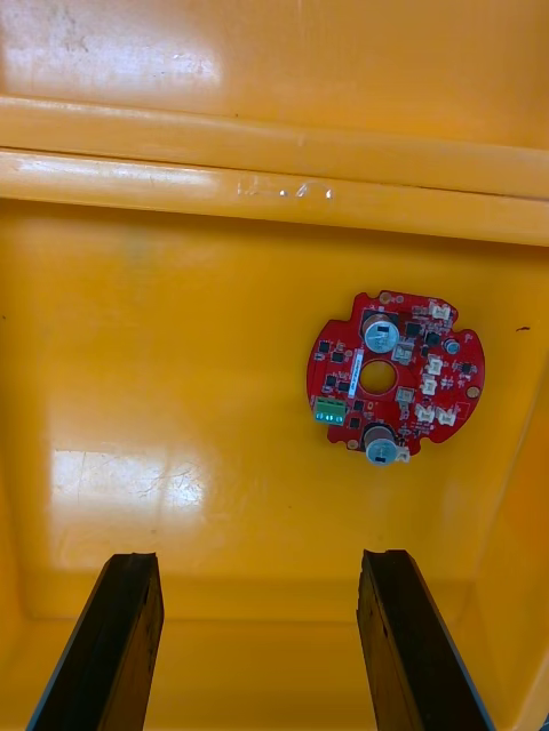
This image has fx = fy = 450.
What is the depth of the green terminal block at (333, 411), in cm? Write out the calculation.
True span ≈ 1.6 cm
Endpoints: (315, 409), (344, 413)
Span in pixels = √((344 - 315)² + (413 - 409)²) = 29 px
Distance from the camera = focal length × true span / span in pixels = 450 × 1.6 / 29 = 24.8 cm
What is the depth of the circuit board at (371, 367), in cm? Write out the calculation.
True span ≈ 9.1 cm
Endpoints: (312, 350), (478, 398)
Span in pixels = √((478 - 312)² + (398 - 350)²) = 173 px
Distance from the camera = focal length × true span / span in pixels = 450 × 9.1 / 173 = 23.7 cm
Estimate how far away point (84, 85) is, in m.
0.188
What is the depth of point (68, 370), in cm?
23.4
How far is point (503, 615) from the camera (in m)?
0.276
